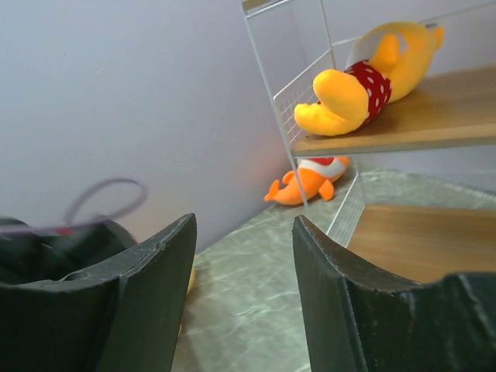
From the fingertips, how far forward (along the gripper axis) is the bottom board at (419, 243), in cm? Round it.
Something like 16 cm.

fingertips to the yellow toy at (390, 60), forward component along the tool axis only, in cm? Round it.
I'd say 24 cm.

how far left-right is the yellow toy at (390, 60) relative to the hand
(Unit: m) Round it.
0.16 m to the right, approximately.

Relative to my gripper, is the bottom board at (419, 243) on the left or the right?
Right, no doubt.

